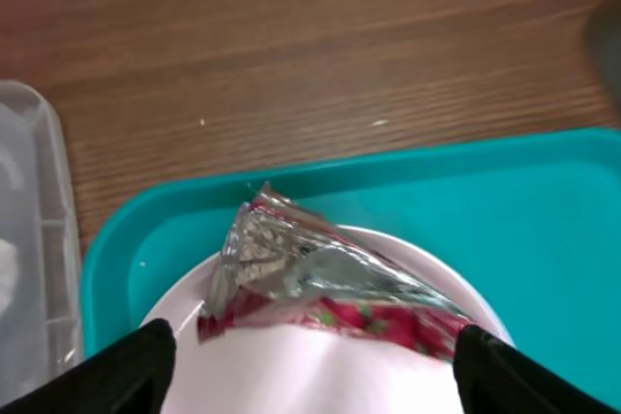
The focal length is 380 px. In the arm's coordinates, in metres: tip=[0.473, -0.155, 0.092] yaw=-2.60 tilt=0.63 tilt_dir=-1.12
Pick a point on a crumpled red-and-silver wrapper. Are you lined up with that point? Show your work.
Crumpled red-and-silver wrapper: at (315, 276)
Going straight down, the gripper lands at: (302, 311)
Gap right in the image ≈ 0.004 m
Gap up in the image ≈ 0.015 m
Image right, in the arm's axes = (cos(yaw), sin(yaw)) = (cos(-2.60), sin(-2.60)) = (-0.857, -0.516)
Image up, in the arm's axes = (-sin(yaw), cos(yaw)) = (0.516, -0.857)
Move = gap right × image right + gap up × image up = 0.004 × (-0.857, -0.516) + 0.015 × (0.516, -0.857) = (0.004, -0.015) m
New position = tip + move = (0.473, -0.155) + (0.004, -0.015) = (0.477, -0.170) m
Distance to move = √(0.004² + (-0.015)²) = 0.016 m
Lined up (within 0.02 m)? 0.016 < 0.02, so yes
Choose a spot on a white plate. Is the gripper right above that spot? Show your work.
White plate: at (327, 362)
Going straight down, the gripper lands at: (302, 311)
Gap right in the image ≈ 0.012 m
Gap up in the image ≈ -0.026 m
Image right, in the arm's axes = (cos(yaw), sin(yaw)) = (cos(-2.60), sin(-2.60)) = (-0.857, -0.516)
Image up, in the arm's axes = (-sin(yaw), cos(yaw)) = (0.516, -0.857)
Move = gap right × image right + gap up × image up = 0.012 × (-0.857, -0.516) + (-0.026) × (0.516, -0.857) = (-0.024, 0.016) m
New position = tip + move = (0.473, -0.155) + (-0.024, 0.016) = (0.449, -0.139) m
Distance to move = √((-0.024)² + 0.016²) = 0.029 m
Lined up (within 0.02 m)? 0.029 ≥ 0.02, so no
